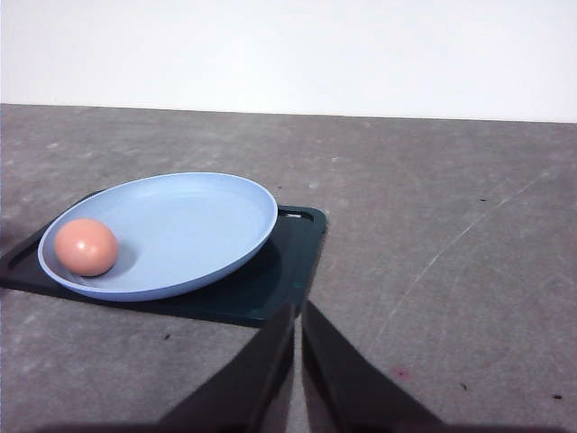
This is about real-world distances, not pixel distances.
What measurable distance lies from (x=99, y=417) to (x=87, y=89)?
72.1 cm

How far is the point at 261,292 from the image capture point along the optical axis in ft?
1.041

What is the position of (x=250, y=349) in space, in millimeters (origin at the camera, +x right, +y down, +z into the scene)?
(-10, 30, 91)

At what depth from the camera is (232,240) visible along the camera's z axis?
368 mm

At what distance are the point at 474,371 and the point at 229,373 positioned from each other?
0.227 metres

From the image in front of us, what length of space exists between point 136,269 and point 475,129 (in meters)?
0.551

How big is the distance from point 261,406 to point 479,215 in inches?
15.89

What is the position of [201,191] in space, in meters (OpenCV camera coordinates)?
(-0.102, -0.026, 0.440)

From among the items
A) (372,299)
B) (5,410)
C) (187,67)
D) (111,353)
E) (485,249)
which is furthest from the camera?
(187,67)

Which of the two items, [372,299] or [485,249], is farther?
[485,249]

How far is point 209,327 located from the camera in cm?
29.4

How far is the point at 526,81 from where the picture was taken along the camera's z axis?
0.649 meters

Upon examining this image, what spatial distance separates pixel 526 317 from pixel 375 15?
51.6 cm

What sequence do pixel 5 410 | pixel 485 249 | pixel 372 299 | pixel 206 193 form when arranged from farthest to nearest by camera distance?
pixel 206 193
pixel 485 249
pixel 372 299
pixel 5 410

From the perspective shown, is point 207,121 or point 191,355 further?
point 207,121

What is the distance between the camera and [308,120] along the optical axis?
0.707 metres

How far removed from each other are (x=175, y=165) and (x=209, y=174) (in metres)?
0.127

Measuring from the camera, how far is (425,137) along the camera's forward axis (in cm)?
62.1

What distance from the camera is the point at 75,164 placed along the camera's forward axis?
55.7 cm

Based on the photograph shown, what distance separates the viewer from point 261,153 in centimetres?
57.8

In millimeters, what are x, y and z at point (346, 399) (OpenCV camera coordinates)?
(9, 32, 72)

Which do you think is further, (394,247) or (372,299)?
(394,247)

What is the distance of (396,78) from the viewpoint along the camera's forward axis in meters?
0.680
